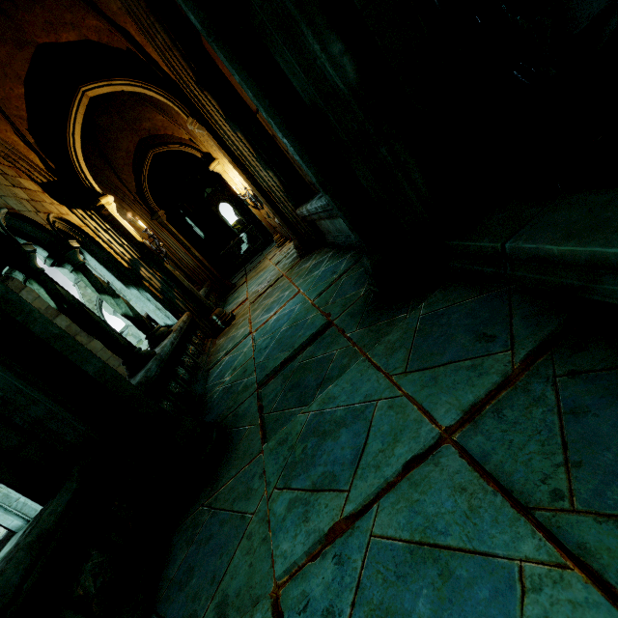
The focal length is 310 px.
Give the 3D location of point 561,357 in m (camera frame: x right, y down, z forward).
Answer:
(1.06, 0.21, 1.30)

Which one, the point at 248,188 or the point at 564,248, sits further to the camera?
the point at 248,188

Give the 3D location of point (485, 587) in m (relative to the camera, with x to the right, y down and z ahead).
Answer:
(0.52, 0.82, 0.91)

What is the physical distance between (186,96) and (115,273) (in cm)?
334

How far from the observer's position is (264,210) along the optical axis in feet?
32.4

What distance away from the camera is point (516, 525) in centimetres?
97

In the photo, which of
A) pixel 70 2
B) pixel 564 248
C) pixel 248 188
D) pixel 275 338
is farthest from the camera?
pixel 248 188

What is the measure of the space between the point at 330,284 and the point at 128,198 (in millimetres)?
7896

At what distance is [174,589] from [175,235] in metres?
9.41

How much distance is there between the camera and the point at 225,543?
177cm

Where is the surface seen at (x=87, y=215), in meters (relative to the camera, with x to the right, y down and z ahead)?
(-3.86, -1.62, 5.38)

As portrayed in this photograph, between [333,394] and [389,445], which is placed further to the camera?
[333,394]

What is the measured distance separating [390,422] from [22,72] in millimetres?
7194

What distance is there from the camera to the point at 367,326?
2.54 m

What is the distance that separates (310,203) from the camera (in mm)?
4797

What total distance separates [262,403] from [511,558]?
218 centimetres

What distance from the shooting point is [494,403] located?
134cm

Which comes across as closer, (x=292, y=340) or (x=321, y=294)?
(x=292, y=340)

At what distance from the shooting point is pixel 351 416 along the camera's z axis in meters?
1.80

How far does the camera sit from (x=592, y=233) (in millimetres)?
1378

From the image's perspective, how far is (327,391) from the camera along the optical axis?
2.15 metres

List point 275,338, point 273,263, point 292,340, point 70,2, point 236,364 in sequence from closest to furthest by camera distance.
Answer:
1. point 292,340
2. point 275,338
3. point 236,364
4. point 70,2
5. point 273,263

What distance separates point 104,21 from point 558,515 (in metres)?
7.33
